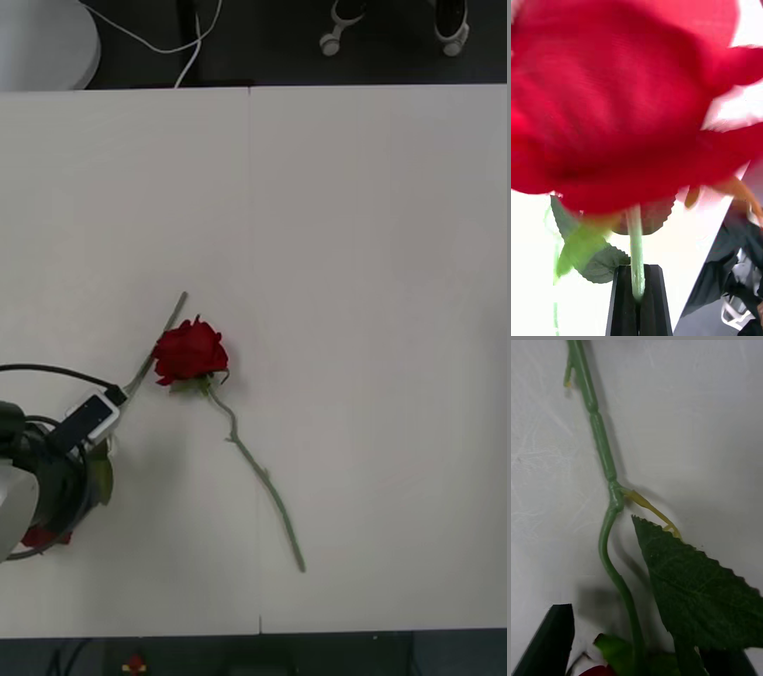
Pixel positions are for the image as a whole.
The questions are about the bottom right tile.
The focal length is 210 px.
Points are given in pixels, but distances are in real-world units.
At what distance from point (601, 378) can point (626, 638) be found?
0.422 feet

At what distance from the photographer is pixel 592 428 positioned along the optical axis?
0.094 metres

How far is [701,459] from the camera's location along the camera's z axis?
0.312 ft

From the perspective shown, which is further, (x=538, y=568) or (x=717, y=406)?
(x=538, y=568)

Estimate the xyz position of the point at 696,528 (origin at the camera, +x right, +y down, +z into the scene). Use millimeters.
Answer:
(30, 10, 102)

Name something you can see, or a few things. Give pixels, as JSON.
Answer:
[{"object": "leaf", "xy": [695, 586]}]

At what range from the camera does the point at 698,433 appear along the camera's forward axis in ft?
0.304

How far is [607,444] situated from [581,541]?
5.0 cm

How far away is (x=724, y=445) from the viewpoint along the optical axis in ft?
0.306

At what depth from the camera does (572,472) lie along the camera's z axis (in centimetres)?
9.9

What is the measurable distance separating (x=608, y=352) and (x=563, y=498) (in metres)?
0.069

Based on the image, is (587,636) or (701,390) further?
(587,636)

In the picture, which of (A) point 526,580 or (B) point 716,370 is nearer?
(B) point 716,370

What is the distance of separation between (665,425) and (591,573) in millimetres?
83

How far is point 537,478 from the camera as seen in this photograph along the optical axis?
0.101 metres

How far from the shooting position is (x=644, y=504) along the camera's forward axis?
98 mm

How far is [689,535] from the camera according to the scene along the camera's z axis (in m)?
0.103

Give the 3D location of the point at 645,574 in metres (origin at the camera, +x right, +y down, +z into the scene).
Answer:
(0.005, 0.035, 0.108)
